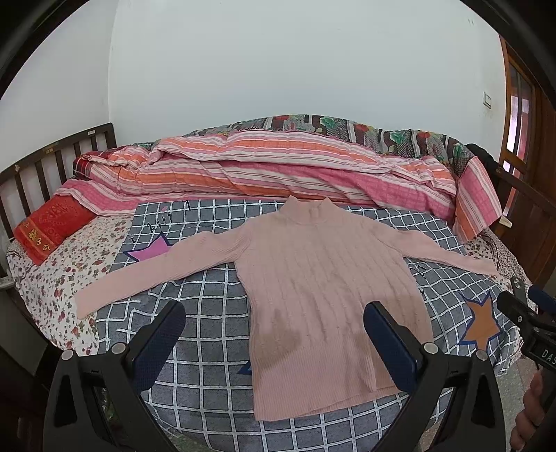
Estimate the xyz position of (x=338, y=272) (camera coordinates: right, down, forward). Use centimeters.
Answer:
(12.4, 6.0, 39.9)

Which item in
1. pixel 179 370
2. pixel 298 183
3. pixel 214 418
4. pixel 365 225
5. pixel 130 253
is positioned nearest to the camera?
pixel 214 418

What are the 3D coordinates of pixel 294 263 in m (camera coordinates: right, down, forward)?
(0.039, 0.045, 0.423)

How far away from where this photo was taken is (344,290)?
356mm

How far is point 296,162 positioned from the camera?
0.597 m

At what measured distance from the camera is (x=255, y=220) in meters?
0.545

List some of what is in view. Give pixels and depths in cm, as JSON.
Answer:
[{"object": "pink ribbed knit sweater", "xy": [327, 289], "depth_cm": 36.2}, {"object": "grey checked blanket", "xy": [209, 303], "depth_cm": 33.9}]

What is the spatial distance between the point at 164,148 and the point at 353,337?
75.2 centimetres

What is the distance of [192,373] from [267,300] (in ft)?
0.563

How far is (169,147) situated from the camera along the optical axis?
1.998 ft

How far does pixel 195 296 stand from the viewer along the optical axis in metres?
0.347

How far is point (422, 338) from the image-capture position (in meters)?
0.264

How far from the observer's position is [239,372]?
0.871ft

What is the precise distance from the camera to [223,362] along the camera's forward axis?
274 millimetres

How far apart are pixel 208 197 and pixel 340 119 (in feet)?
1.846

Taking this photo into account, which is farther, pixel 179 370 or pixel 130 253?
pixel 130 253

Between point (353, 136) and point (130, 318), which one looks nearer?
point (130, 318)

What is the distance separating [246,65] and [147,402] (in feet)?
3.467
